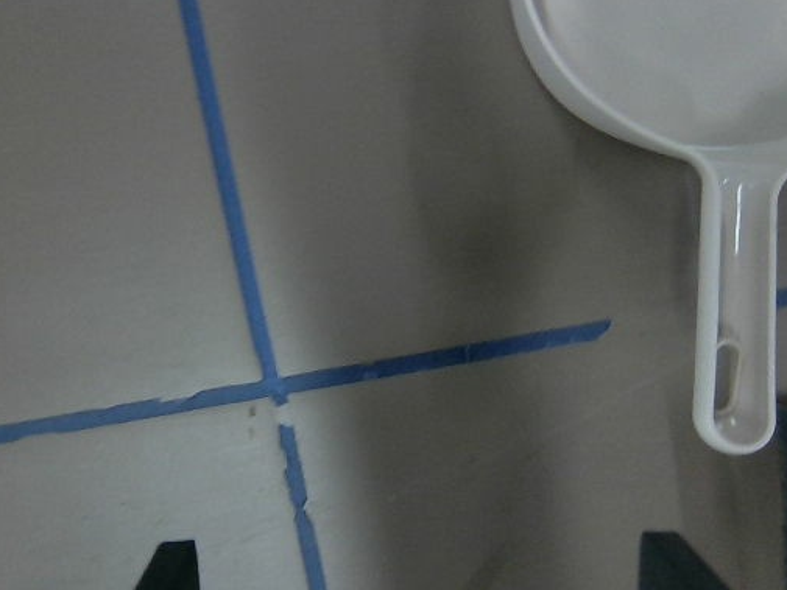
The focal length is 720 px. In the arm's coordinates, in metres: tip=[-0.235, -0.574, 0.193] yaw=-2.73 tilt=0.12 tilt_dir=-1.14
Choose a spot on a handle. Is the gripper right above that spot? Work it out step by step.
Handle: pixel (737, 259)
Going straight down, the gripper lands at: (387, 399)
Offset right in the picture ≈ 0.153 m
Offset up in the picture ≈ 0.071 m
Picture right, in the arm's axes = (cos(yaw), sin(yaw)) = (cos(-2.73), sin(-2.73)) = (-0.916, -0.400)
Picture up, in the arm's axes = (-sin(yaw), cos(yaw)) = (0.400, -0.916)
Move = offset right × picture right + offset up × picture up = 0.153 × (-0.916, -0.400) + 0.071 × (0.400, -0.916) = (-0.112, -0.126) m
New position = tip + move = (-0.235, -0.574) + (-0.112, -0.126) = (-0.347, -0.700) m
Distance to move = √((-0.112)² + (-0.126)²) = 0.169 m
Lined up (within 0.02 m)? 0.169 ≥ 0.02, so no
